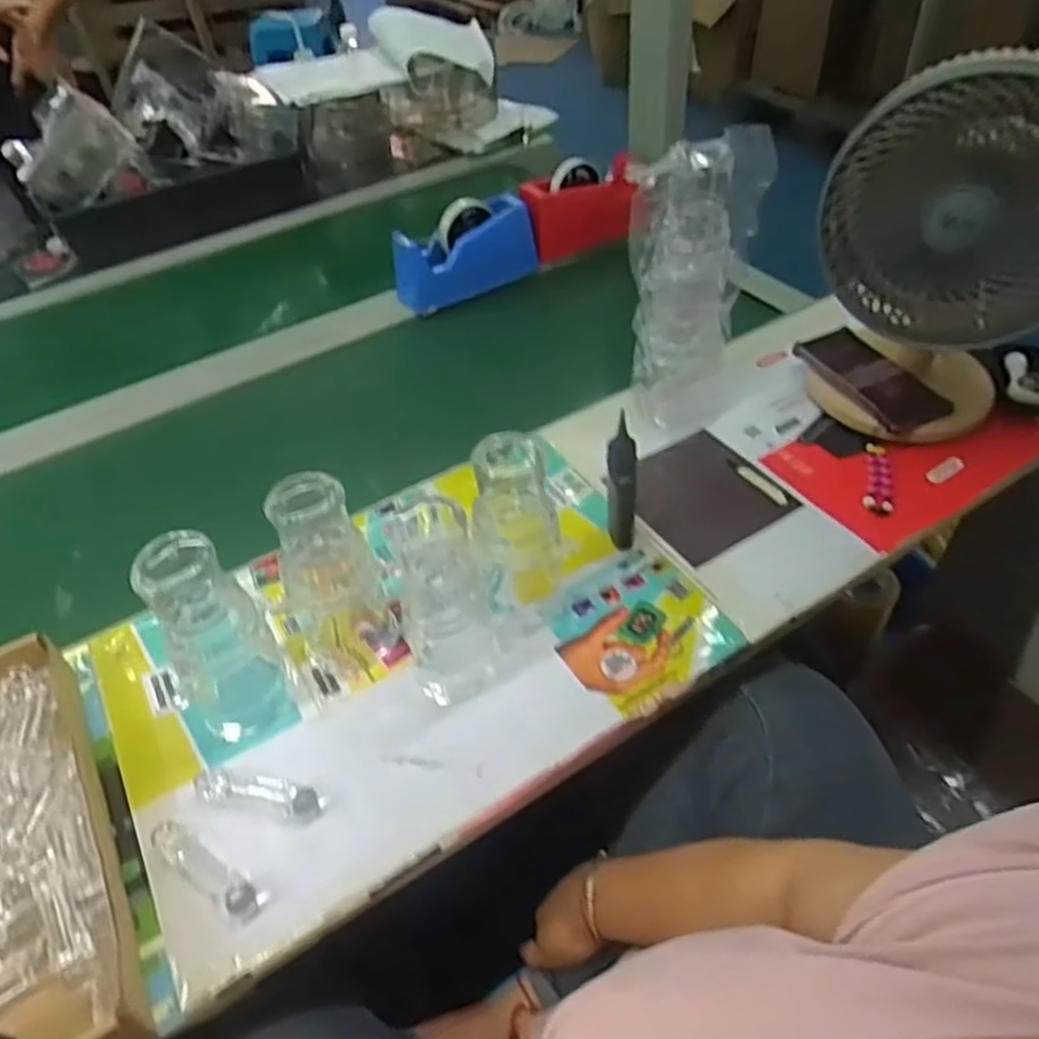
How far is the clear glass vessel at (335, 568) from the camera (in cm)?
58.9
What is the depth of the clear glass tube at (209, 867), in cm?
52.1
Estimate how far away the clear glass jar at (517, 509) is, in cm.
62.1
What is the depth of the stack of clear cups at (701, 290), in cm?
74.5
